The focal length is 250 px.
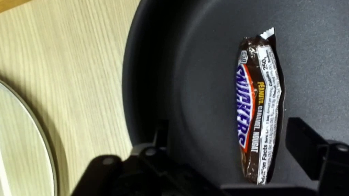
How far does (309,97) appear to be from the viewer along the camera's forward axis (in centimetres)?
21.6

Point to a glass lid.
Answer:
(0, 153)

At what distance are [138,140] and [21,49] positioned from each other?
198mm

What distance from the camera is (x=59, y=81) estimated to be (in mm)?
284

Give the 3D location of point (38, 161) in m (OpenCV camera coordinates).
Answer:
(-0.155, 0.073, 0.291)

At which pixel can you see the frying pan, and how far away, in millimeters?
(207,95), 238 millimeters

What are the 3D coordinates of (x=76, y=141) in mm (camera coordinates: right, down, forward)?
(-107, 48, 279)

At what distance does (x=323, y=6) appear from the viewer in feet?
0.701

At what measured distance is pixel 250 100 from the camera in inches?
7.96

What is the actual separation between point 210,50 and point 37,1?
0.206 metres

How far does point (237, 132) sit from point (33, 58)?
0.239 metres

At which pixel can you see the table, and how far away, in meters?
(90,67), 0.274 meters

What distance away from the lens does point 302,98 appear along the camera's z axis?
0.217 m

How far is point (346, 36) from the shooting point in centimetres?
20.9

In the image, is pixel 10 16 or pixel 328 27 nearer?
pixel 328 27

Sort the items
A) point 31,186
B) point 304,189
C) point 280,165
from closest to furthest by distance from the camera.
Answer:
point 304,189 < point 280,165 < point 31,186

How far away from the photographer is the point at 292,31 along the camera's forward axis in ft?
0.722

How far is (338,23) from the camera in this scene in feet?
0.692

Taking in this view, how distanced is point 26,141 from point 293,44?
0.986 feet
